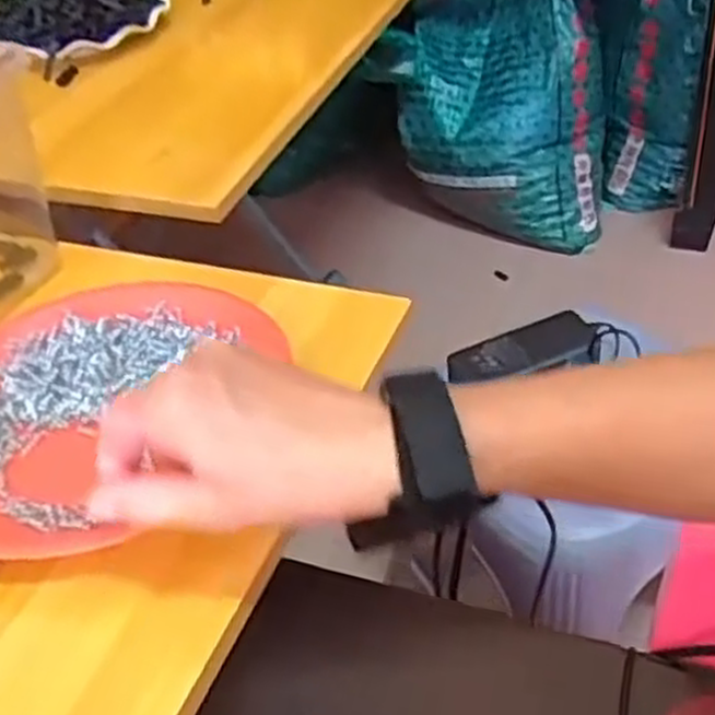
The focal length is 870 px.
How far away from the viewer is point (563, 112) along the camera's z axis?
135.7 cm

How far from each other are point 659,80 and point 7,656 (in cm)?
129.1

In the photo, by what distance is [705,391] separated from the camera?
13.08 inches

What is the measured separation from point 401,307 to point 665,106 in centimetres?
104.3

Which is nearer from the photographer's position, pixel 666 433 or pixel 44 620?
pixel 666 433

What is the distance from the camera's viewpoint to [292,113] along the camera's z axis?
137.1 centimetres

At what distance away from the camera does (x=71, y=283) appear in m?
0.63

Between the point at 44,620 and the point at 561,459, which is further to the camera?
the point at 44,620

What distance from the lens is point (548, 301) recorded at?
143.7 cm

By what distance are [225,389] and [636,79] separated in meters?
1.26

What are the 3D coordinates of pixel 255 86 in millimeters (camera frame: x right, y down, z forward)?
(-145, -418, 1385)

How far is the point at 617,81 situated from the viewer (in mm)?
1407

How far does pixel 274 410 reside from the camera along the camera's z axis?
34.9 cm

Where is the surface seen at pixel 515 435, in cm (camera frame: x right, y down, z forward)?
(6.4, 3.0, 33.8)

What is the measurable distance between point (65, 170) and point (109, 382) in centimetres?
108.6

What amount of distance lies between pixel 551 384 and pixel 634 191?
1.21 metres

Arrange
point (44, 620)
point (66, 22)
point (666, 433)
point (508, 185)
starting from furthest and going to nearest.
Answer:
point (508, 185) → point (66, 22) → point (44, 620) → point (666, 433)

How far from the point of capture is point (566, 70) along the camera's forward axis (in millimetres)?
1332

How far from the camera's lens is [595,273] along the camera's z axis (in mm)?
1411

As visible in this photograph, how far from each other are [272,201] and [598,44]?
57.8 cm

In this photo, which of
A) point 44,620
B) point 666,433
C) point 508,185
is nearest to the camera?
point 666,433

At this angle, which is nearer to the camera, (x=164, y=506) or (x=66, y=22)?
(x=164, y=506)

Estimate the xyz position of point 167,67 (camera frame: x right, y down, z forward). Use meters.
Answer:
(-0.273, -0.442, 1.389)
